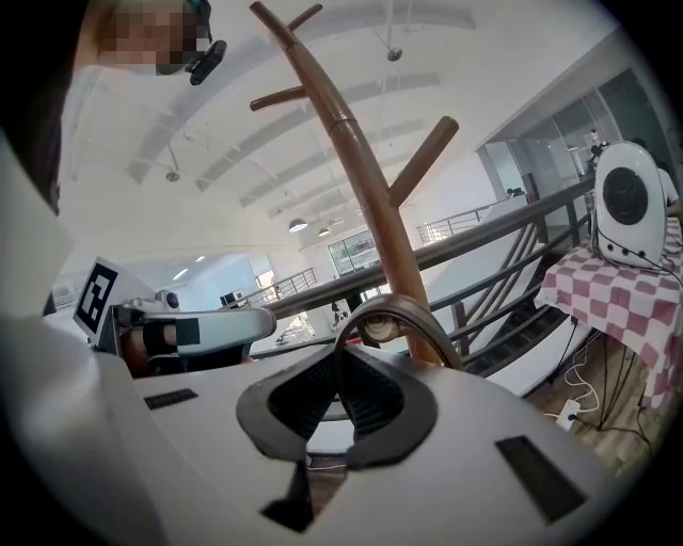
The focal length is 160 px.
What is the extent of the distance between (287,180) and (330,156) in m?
1.278

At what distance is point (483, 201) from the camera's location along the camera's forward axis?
9.064 feet

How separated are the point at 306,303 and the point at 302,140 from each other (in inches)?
144.79

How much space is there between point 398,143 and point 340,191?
236.9cm

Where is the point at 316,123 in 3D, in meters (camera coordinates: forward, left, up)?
(2.500, 0.498, 2.865)

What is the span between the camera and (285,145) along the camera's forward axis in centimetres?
278.4

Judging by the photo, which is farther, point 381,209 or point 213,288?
point 213,288

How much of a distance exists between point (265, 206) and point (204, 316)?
529.2 centimetres

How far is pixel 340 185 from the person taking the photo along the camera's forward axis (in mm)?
4884

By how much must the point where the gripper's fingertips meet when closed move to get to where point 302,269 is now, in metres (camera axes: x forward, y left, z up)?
(5.626, 1.418, 0.041)

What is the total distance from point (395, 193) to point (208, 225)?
4.708 m

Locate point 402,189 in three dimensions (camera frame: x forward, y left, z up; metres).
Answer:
(0.119, -0.050, 0.065)

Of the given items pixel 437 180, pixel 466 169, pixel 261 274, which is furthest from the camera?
pixel 261 274

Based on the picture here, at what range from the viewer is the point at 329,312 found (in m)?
5.781

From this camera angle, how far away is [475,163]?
249.9 cm

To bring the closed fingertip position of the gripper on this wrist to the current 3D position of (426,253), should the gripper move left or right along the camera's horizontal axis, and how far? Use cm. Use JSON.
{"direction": "right", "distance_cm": 32.3}

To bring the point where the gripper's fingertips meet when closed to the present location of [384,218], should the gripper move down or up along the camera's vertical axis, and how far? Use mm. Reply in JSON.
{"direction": "up", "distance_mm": 95}

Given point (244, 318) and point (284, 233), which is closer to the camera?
point (244, 318)

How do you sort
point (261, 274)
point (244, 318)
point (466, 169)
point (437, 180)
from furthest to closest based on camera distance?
1. point (261, 274)
2. point (437, 180)
3. point (466, 169)
4. point (244, 318)

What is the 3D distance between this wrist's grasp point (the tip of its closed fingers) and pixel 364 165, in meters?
0.143

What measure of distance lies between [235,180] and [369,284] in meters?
4.134

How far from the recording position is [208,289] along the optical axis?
422.8 centimetres

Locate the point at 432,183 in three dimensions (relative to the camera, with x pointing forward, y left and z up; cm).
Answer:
(420.8, -277.8, 260.3)

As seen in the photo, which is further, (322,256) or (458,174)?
(322,256)

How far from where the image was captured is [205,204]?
308.5cm

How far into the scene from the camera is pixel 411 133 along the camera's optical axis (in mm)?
3249

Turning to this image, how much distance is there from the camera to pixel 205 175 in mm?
2431
